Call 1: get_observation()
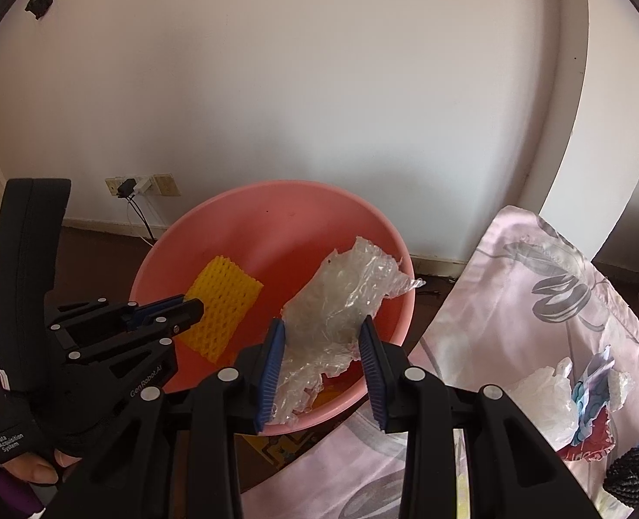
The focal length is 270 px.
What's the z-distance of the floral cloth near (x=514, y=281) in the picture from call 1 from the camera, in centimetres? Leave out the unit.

19.3

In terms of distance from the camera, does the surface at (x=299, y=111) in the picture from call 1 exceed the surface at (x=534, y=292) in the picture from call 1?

Yep.

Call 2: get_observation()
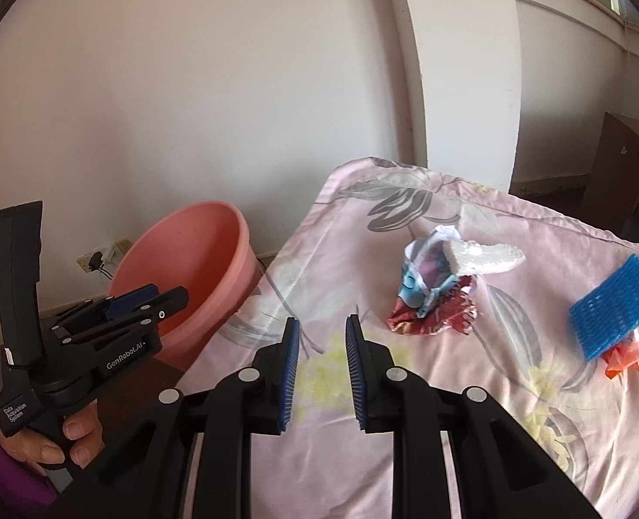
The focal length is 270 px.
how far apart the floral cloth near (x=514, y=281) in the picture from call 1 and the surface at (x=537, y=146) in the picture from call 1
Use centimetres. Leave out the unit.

44.9

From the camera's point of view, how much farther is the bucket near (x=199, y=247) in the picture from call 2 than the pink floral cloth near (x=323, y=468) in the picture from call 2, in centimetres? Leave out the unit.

24.8

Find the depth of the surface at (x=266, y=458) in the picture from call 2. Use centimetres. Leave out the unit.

15.3

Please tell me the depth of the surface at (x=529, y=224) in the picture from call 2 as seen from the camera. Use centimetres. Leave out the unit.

21.8

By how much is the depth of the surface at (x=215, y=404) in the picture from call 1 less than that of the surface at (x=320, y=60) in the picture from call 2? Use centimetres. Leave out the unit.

40.6

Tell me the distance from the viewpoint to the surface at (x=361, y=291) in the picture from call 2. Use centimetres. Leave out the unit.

23.4

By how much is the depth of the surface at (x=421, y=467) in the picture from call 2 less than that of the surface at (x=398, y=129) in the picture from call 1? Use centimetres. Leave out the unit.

45.1

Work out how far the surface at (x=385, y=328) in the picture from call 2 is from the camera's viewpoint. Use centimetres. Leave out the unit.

20.5

